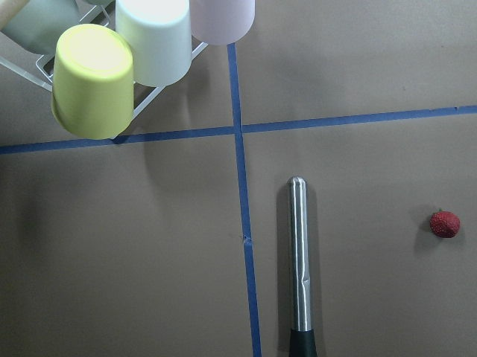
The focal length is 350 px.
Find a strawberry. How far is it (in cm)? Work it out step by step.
Pixel: (444, 222)
Endpoints: (444, 211), (444, 237)
Size in pixels = 237 - 211 = 26 px
Real size ≈ 2.9 cm
Distance from the camera = focal length · real size / size in pixels = 350 · 2.9 / 26 = 39.0 cm
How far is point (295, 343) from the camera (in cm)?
38.4
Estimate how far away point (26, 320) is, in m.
0.410
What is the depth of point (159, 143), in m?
0.420
